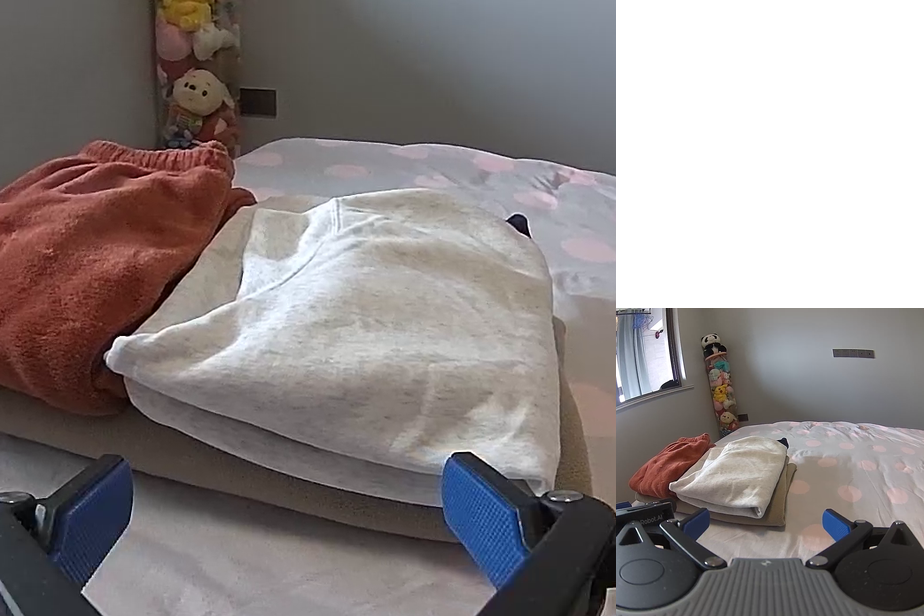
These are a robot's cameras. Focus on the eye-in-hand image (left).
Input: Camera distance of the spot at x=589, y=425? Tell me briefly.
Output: 50.8 centimeters, roughly.
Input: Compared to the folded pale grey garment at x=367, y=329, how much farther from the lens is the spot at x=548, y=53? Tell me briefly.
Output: It's 125.8 centimeters farther away.
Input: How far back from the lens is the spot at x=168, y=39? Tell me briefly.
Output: It's about 188.8 centimeters away.
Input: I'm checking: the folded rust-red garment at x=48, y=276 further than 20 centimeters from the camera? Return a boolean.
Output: True
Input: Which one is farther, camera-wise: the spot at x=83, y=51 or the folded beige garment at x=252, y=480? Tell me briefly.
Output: The spot at x=83, y=51 is further away.
